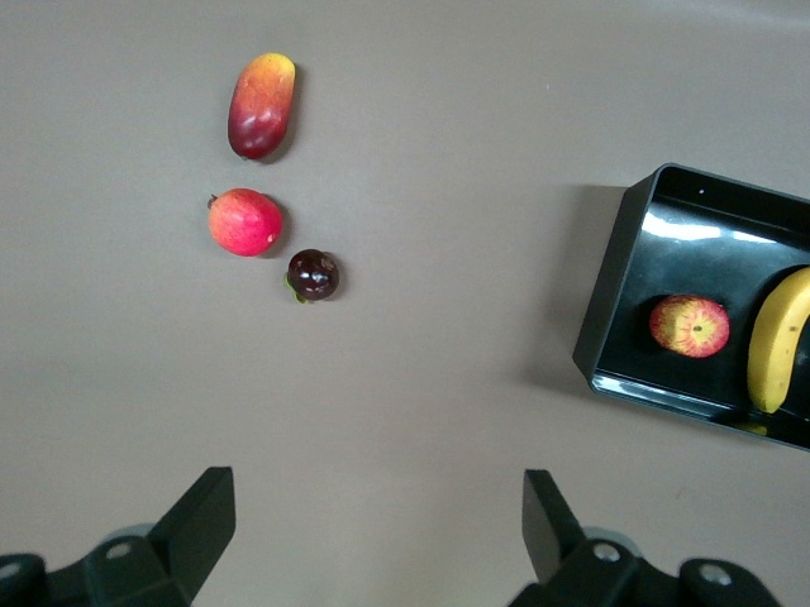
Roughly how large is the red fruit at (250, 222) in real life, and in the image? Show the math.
Real span: about 8.0 cm
Edge pixels: (209, 222), (282, 222)
Span in the image = 282 - 209 = 73 px
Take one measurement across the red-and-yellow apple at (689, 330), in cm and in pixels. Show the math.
Real span: about 6.7 cm
Edge pixels: (689, 295), (689, 355)
Span in the image = 355 - 295 = 60 px
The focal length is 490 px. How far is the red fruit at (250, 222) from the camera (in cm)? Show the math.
Distance = focal length * real span / span in the image = 490 * 8.0 / 73 = 53.7 cm
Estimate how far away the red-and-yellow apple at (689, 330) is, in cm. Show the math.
Distance = focal length * real span / span in the image = 490 * 6.7 / 60 = 54.7 cm
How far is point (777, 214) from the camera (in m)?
0.535
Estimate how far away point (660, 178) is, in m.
0.522
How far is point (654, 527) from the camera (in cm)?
63.1
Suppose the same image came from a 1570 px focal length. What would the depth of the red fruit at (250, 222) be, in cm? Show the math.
Distance = focal length * real span / span in the image = 1570 * 8.0 / 73 = 172.1 cm
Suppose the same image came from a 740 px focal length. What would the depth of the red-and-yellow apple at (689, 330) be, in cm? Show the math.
Distance = focal length * real span / span in the image = 740 * 6.7 / 60 = 82.6 cm
